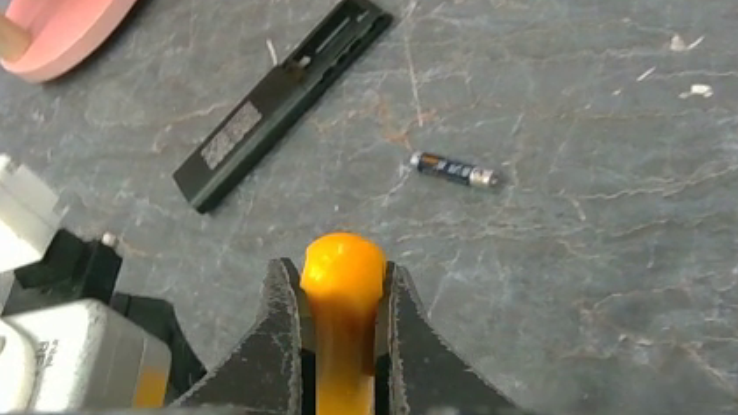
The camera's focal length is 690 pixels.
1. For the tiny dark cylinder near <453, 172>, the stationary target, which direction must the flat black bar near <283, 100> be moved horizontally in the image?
Right.
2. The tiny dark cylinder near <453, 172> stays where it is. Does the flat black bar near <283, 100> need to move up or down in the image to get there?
Down.
